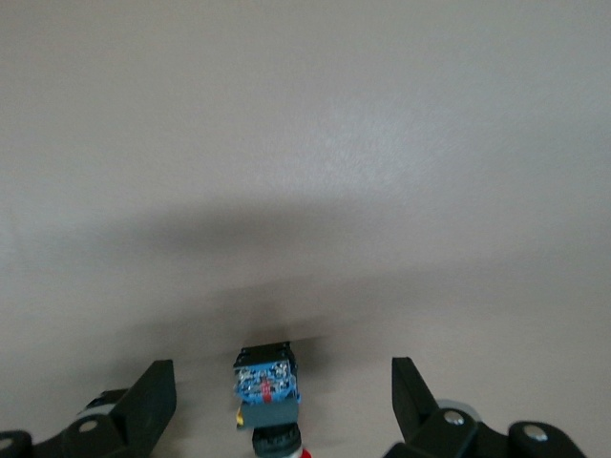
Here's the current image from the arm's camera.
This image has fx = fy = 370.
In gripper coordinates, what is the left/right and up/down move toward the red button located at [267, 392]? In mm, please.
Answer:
left: 12 mm, down: 39 mm
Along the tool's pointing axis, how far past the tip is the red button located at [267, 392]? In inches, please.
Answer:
about 1.8 in
